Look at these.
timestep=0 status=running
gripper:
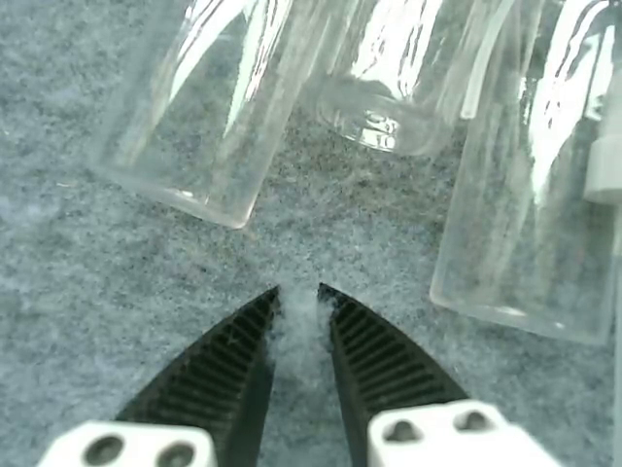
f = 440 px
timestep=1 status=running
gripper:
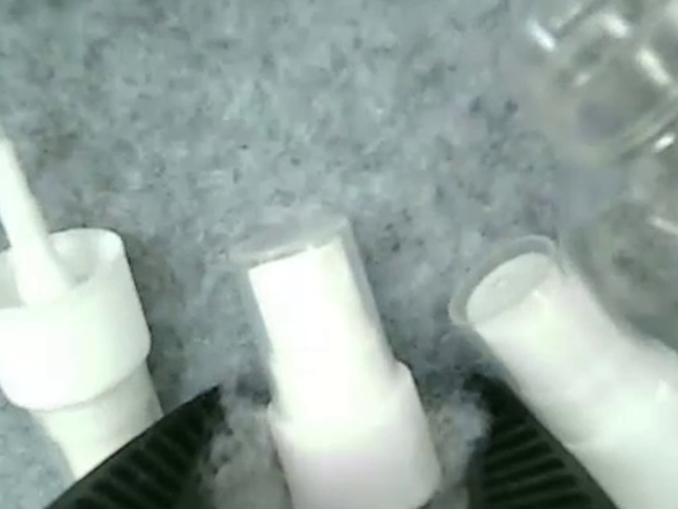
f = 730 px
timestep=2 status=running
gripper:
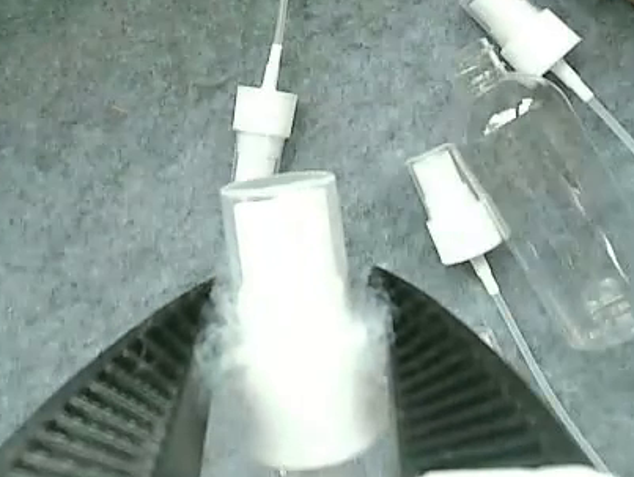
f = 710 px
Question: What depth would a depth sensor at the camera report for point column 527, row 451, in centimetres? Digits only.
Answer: 8.7

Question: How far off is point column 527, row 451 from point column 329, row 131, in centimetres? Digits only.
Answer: 19.9

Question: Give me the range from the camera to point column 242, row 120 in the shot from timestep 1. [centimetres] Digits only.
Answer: 10.1

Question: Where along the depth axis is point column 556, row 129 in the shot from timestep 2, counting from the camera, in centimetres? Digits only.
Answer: 26.7

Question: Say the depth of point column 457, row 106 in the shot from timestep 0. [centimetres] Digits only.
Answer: 13.7

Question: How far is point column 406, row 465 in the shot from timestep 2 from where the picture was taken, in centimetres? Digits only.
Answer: 8.6

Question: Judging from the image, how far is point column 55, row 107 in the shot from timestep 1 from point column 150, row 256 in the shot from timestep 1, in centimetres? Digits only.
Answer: 2.5

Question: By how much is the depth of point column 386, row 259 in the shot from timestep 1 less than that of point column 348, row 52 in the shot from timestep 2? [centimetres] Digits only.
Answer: 16.1

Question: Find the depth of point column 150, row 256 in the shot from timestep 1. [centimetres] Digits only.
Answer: 10.8

